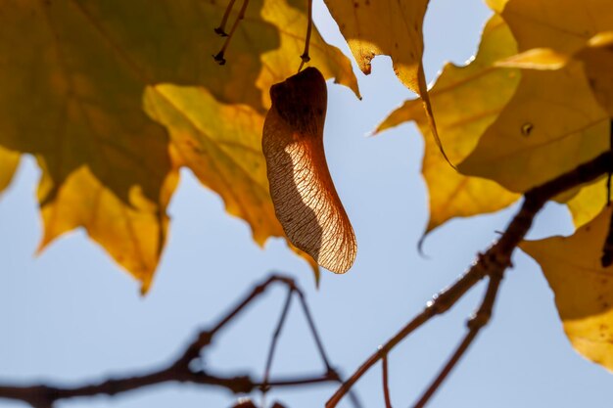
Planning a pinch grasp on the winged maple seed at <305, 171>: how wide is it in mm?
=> 12
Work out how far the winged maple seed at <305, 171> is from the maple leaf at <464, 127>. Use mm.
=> 93
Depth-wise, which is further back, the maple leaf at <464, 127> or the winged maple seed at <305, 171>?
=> maple leaf
